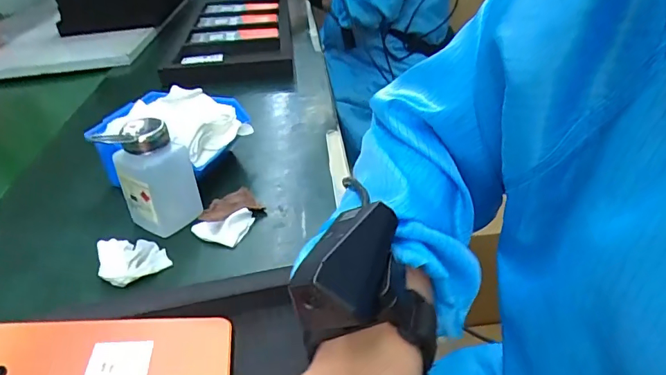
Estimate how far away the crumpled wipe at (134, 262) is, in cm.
40.3
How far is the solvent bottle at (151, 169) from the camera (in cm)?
42.9
